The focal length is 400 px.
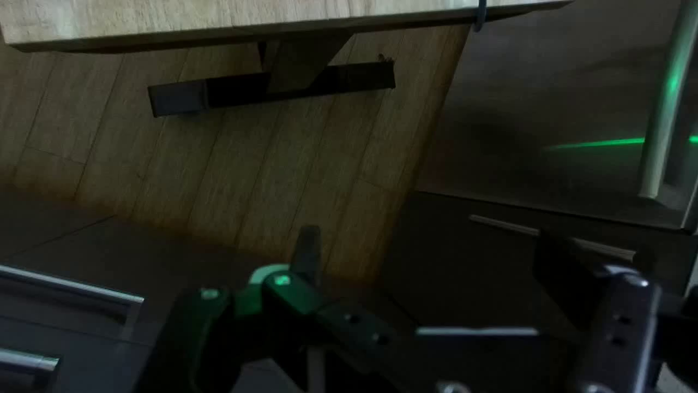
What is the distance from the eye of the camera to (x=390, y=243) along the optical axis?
3.760 ft

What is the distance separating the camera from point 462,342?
9.2 cm

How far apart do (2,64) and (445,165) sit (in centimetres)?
106.1

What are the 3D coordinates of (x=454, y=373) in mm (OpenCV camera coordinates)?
(19, 32, 72)

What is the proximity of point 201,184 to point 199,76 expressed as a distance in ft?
0.901

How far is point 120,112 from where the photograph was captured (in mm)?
977

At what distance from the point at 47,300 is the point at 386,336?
0.490 metres

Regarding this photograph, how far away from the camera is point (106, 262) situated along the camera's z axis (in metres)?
0.611

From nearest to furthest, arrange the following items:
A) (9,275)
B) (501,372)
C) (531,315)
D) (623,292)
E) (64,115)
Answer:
(501,372)
(623,292)
(9,275)
(531,315)
(64,115)

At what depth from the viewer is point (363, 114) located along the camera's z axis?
1123mm

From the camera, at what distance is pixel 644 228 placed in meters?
0.455

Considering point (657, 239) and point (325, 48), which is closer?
point (657, 239)

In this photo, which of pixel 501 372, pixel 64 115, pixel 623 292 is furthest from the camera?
pixel 64 115

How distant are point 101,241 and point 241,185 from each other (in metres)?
0.394

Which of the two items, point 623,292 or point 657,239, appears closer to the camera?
point 623,292

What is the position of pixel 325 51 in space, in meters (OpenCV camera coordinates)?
(-0.040, -0.225, 0.613)

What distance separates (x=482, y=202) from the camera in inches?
30.87

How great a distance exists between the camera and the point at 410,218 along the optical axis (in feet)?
3.568

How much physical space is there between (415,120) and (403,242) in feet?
1.170

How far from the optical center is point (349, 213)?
3.737 ft

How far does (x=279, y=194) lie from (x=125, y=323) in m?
0.675

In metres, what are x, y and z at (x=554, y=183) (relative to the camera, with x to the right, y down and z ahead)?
(0.313, -0.023, 0.619)
